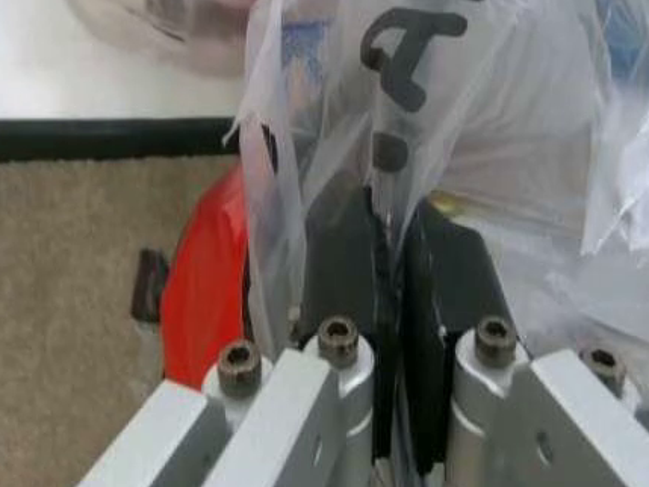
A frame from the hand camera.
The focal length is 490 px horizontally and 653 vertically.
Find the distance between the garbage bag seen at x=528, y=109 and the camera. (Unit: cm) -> 14.2
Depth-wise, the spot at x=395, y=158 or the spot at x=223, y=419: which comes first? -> spot at x=223, y=419
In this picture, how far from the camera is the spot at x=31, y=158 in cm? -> 49.8
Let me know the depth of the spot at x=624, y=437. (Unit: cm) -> 6.3
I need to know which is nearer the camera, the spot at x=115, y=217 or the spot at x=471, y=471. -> spot at x=471, y=471
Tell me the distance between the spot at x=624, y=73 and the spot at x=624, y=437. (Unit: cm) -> 12.5
